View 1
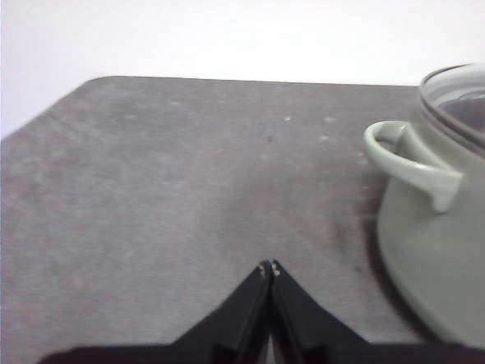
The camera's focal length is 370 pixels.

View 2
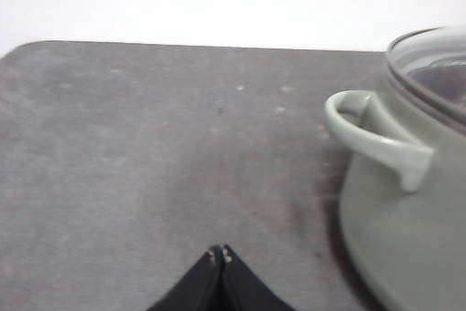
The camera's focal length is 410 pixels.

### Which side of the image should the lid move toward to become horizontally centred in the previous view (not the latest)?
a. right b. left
b. left

